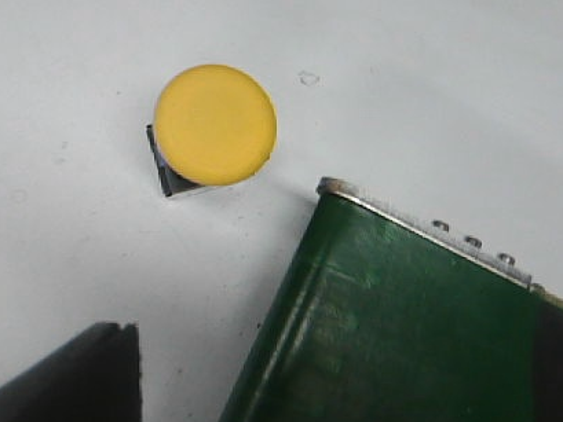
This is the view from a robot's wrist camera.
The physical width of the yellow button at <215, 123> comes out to 4.0 cm.
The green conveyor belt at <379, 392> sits 22.6 cm from the camera.
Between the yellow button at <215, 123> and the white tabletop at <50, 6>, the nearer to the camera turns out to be the yellow button.
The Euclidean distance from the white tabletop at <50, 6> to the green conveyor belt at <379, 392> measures 19.8 cm.
